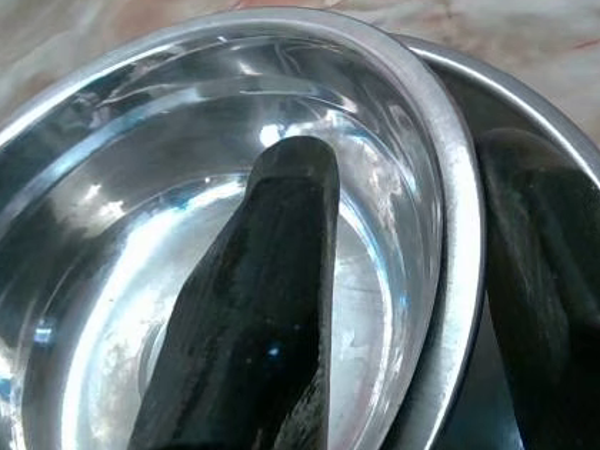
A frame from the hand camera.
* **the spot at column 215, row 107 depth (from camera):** 16 centimeters
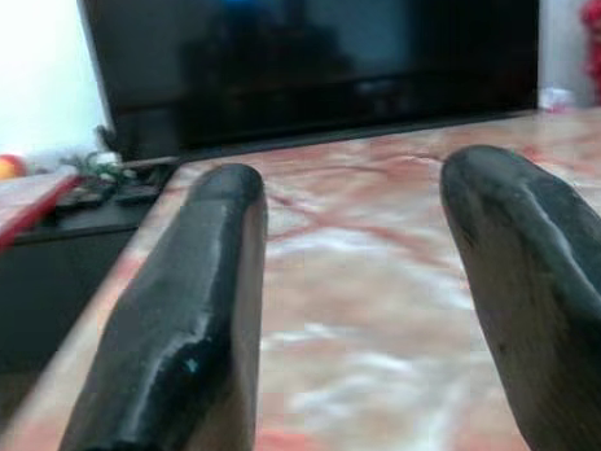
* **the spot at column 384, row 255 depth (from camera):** 43 centimeters
